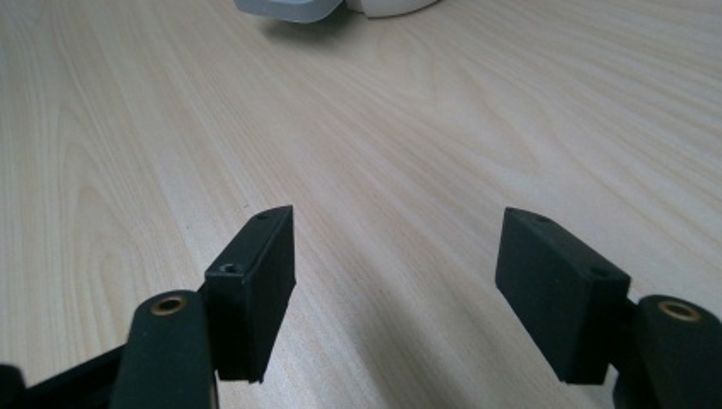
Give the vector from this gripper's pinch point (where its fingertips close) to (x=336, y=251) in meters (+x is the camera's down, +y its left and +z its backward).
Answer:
(0.012, 0.018, -0.032)

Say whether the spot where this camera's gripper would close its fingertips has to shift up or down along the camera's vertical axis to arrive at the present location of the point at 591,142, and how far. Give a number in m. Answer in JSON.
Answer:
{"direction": "up", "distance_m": 0.031}

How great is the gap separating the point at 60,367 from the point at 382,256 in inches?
5.28

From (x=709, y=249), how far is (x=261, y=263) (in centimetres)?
13.7

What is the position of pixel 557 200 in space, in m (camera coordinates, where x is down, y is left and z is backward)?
(-0.001, -0.072, -0.135)

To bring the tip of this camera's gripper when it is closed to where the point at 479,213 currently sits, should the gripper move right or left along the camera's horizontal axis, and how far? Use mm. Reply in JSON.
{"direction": "right", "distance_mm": 36}

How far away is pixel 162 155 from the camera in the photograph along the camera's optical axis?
0.19m

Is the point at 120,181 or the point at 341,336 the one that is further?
the point at 120,181

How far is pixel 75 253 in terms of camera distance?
0.17m

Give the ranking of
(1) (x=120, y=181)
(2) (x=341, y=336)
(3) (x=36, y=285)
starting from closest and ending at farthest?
(2) (x=341, y=336)
(3) (x=36, y=285)
(1) (x=120, y=181)

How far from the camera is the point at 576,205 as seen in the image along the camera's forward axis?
13.2cm

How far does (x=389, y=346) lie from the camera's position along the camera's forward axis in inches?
4.82

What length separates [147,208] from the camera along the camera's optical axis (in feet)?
0.58

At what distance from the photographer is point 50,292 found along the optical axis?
0.540 ft

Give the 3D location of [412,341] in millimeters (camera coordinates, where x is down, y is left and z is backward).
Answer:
(45, -17, -122)

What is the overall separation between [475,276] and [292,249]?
0.221ft

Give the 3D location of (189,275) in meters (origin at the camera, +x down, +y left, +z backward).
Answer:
(0.029, 0.071, -0.153)

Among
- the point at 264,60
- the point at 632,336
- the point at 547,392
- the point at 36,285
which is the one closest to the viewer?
the point at 632,336

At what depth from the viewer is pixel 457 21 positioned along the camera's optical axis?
0.20 metres

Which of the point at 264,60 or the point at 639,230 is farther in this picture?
the point at 264,60

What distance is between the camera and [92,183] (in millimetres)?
195

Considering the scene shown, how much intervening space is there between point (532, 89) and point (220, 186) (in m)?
0.15

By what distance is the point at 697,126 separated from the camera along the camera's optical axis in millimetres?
137

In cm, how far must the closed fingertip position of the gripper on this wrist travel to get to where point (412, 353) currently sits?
4.3

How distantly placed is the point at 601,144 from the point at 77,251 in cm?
23.3

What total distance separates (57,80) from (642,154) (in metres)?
0.34
